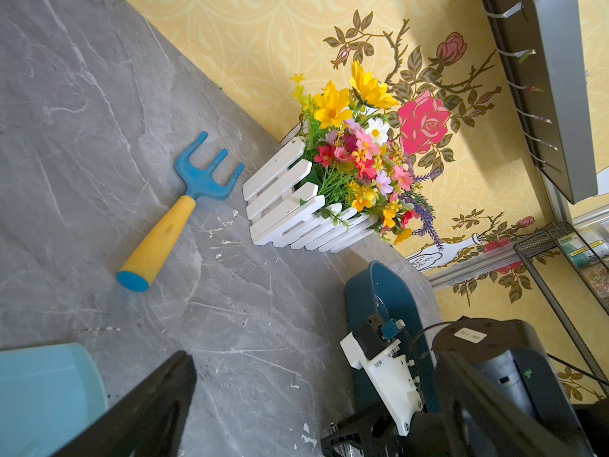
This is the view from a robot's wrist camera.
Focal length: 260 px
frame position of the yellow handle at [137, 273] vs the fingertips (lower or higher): Higher.
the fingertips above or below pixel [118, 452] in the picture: Above.
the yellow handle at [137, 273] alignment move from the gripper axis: 5.3 inches left, 1.4 inches down.
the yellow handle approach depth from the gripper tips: 3.9 inches.
